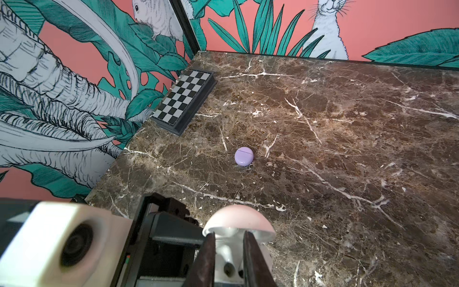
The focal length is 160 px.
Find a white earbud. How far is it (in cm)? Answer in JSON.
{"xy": [227, 256], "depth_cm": 10.2}
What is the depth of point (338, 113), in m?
0.417
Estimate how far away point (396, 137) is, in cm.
35.3
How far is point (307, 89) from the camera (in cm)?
47.7
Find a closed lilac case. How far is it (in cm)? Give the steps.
Location: (244, 156)
Edge pixels: (235, 152), (252, 161)
Size in pixels = √((252 − 235)² + (161 − 152)²) = 19 px
True size ≈ 4.9 cm
Distance = focal length × true size ÷ size in pixels = 160 × 4.9 ÷ 19 = 41.3 cm
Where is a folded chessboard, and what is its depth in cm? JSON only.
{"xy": [184, 99], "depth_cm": 55.3}
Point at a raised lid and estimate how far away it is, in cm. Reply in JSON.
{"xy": [238, 217], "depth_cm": 10.4}
